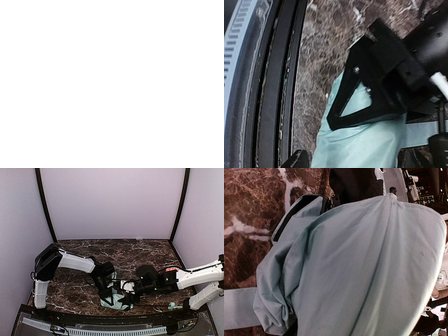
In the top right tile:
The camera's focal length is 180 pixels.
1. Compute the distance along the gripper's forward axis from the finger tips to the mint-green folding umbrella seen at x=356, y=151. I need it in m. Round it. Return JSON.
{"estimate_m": 0.03}
